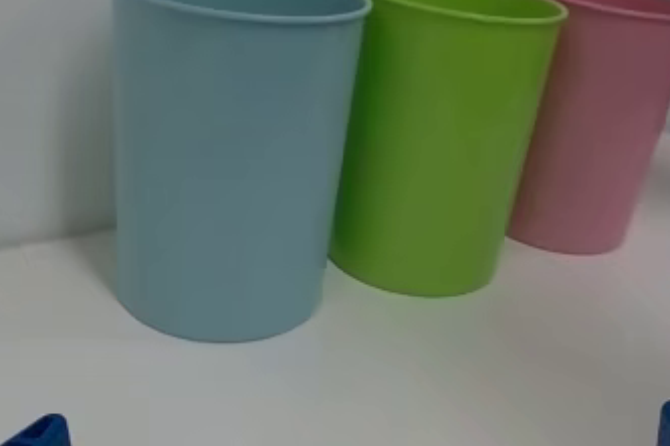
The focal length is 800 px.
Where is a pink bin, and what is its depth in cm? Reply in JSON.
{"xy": [612, 79], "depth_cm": 61.6}
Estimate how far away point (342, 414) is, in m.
0.463
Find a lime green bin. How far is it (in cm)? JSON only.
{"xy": [444, 107], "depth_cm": 52.6}
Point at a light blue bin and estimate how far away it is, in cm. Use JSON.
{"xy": [233, 120], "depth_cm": 44.3}
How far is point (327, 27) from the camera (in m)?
0.440
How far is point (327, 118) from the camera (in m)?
0.479
